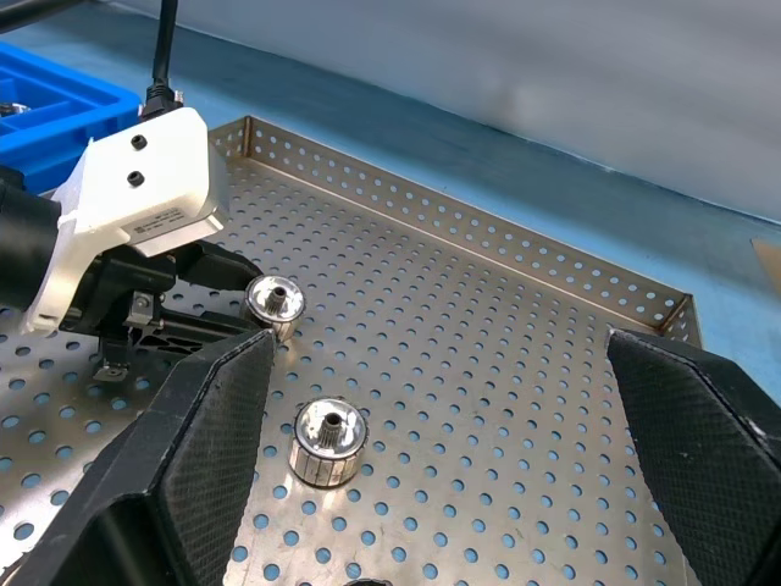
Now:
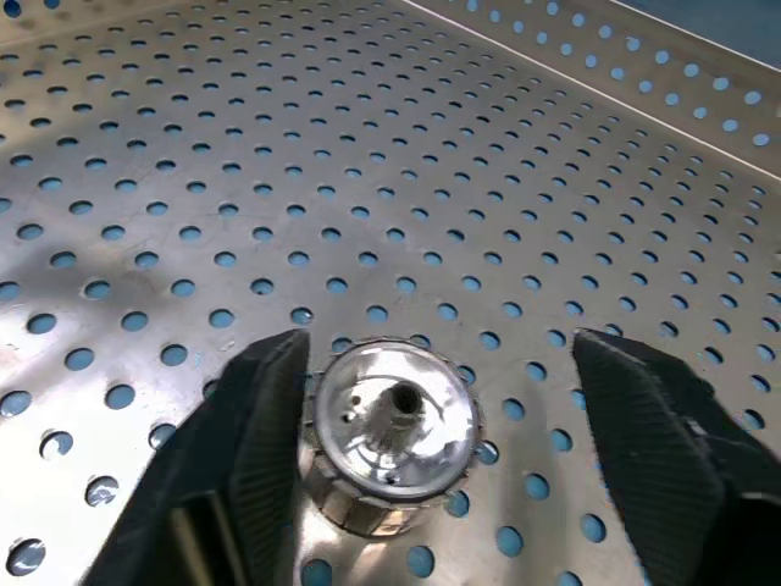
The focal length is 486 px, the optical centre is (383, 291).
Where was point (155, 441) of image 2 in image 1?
hidden
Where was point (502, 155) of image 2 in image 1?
[373, 287]
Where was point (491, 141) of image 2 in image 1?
[365, 278]
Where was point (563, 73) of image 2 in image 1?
[406, 225]
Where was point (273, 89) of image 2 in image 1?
hidden
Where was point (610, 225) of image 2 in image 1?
[437, 322]
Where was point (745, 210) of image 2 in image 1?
[513, 302]
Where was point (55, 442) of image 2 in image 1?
hidden
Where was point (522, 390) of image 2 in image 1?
[394, 417]
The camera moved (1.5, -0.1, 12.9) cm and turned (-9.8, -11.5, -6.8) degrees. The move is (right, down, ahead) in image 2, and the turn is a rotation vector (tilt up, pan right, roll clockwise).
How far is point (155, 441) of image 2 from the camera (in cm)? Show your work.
Same point in image 1: hidden, so can't triangulate
Depth by eye ≈ 10.9 cm
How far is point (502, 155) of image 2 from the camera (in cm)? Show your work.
Same point in image 1: (373, 287)
Lens distortion: small
Without the rotation = (373, 287) rotated by (9.8, 11.5, 6.8) degrees = (478, 207)
Shift in y = 207 − 155 = 52 px
Pixels from centre = 207 − 291 = -84 px
Depth = (focal length × move down − pixels from centre × move ahead) ÷ shift = (486 × (-0.1) − (-84) × 12.9) ÷ 52 = (-48.6 − (-1083.6)) ÷ 52 = 1035 ÷ 52 = 19.9 cm
